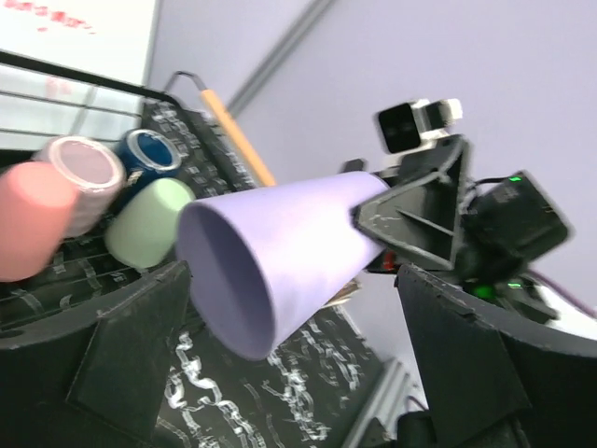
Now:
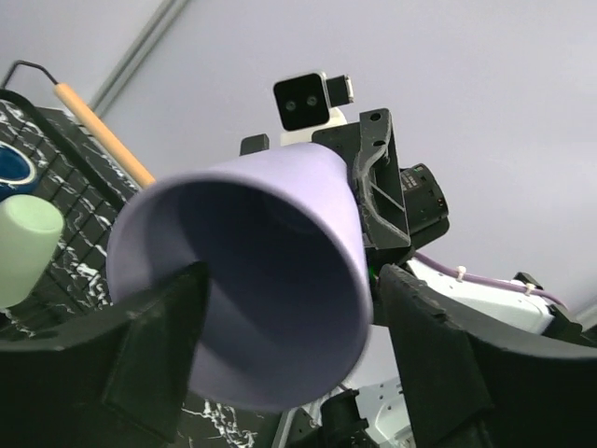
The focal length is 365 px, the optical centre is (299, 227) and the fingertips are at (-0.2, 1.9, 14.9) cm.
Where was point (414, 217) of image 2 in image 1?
[517, 228]
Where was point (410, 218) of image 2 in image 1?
[506, 231]
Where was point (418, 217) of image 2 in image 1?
[521, 227]
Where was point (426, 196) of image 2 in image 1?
[529, 205]
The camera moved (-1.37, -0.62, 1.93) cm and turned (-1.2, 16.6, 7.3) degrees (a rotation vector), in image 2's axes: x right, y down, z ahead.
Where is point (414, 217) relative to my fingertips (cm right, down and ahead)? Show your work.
In image 1: (517, 228)
Lens distortion: too large to triangulate
Depth by eye ~ 31.4 cm
Right of the camera = (x - centre x) * depth / focal length = (414 - 299) * 31.4 / 365 = 9.9 cm
Down from the camera = (y - centre y) * depth / focal length = (217 - 227) * 31.4 / 365 = -0.9 cm
Offset = (right, down, depth) - fingertips = (9.9, -0.9, 31.4) - (-0.2, 1.9, 14.9) = (10.1, -2.8, 16.5) cm
Is that point where the fingertips would close? no
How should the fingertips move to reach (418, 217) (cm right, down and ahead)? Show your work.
In image 1: (521, 227)
Lens distortion: too large to triangulate
Depth by eye ~ 31.4 cm
Right of the camera = (x - centre x) * depth / focal length = (418 - 299) * 31.4 / 365 = 10.2 cm
Down from the camera = (y - centre y) * depth / focal length = (217 - 227) * 31.4 / 365 = -0.9 cm
Offset = (right, down, depth) - fingertips = (10.2, -0.9, 31.4) - (-0.2, 1.9, 14.9) = (10.4, -2.8, 16.5) cm
Is that point where the fingertips would close? no
